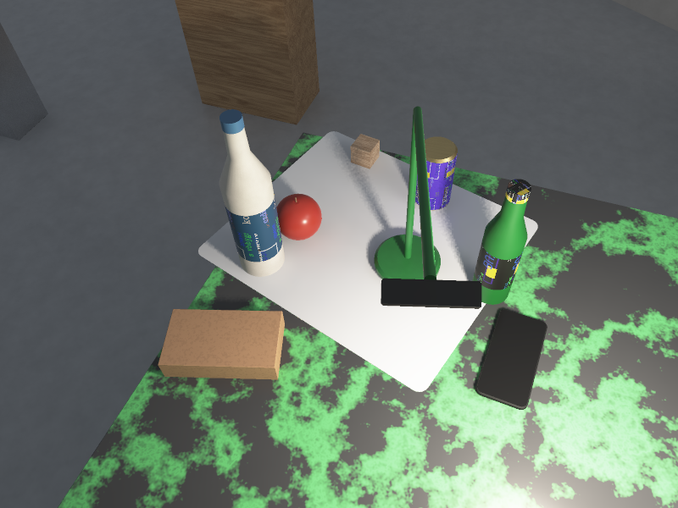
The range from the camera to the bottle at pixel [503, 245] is 804mm.
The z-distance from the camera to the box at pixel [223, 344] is 844mm.
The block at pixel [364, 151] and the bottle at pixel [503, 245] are 385mm apart.
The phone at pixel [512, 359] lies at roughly 845mm from the camera.
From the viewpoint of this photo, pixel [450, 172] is 978mm away.
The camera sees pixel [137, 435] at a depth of 802mm.
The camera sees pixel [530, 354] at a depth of 849mm.
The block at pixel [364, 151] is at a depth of 1090mm.
